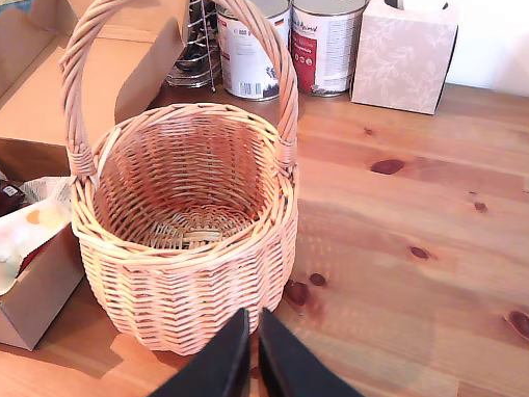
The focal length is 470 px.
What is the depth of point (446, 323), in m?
0.402
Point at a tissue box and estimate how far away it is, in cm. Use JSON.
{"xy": [405, 50], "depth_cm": 57.3}
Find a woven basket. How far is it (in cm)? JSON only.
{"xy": [188, 264], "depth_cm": 31.0}
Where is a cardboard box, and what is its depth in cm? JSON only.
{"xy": [22, 305], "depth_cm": 37.6}
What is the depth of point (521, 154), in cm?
55.3
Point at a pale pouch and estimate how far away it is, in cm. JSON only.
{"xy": [11, 244], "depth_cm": 37.6}
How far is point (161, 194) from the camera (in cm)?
48.7
